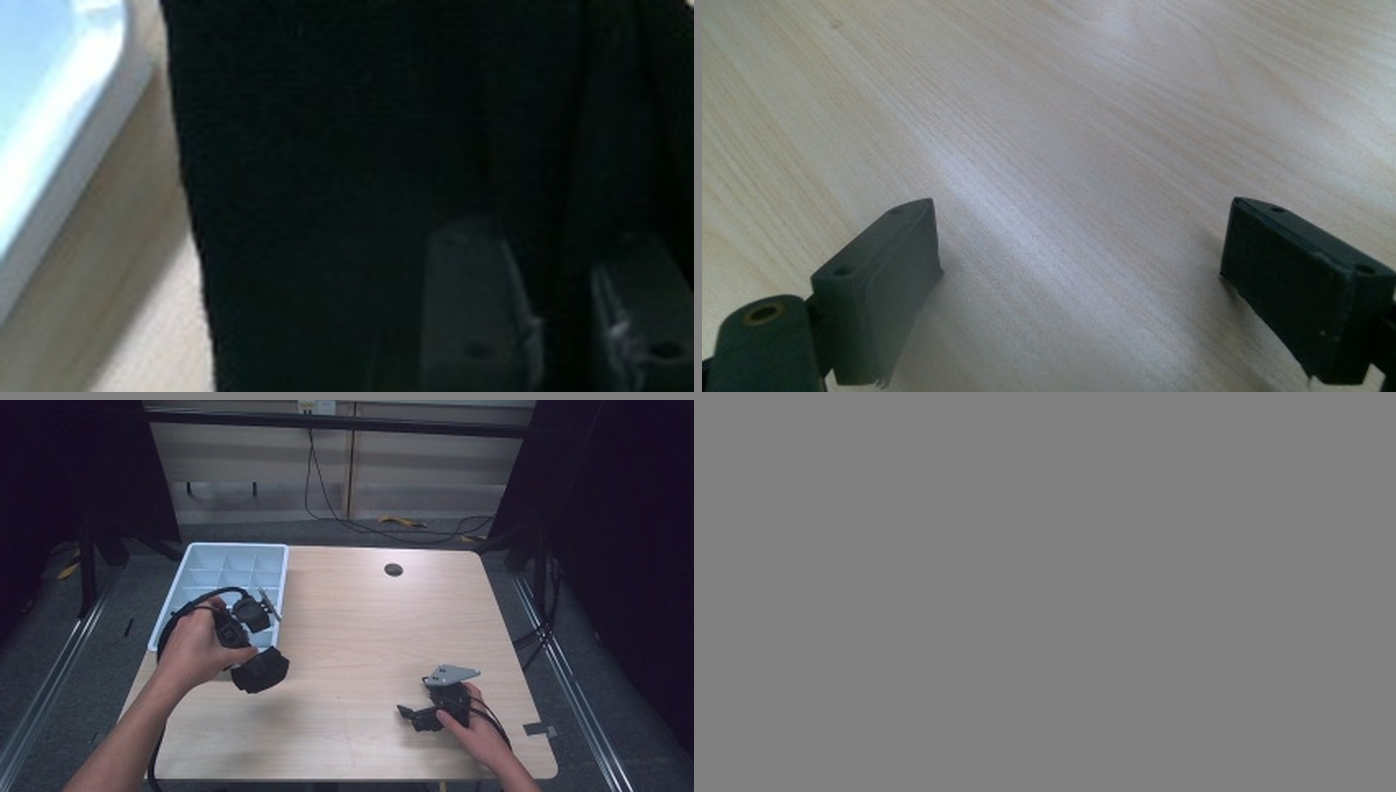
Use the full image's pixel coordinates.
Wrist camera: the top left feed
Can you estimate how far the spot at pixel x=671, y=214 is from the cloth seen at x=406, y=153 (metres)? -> 0.037 m.
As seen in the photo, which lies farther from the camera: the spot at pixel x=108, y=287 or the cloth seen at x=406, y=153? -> The spot at pixel x=108, y=287.
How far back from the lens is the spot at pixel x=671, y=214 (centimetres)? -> 11.6 cm.
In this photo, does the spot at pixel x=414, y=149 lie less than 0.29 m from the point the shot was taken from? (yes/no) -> Yes.
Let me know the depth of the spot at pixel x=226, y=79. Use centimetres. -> 11.6 cm.
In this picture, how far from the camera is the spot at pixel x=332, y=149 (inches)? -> 4.6 in.
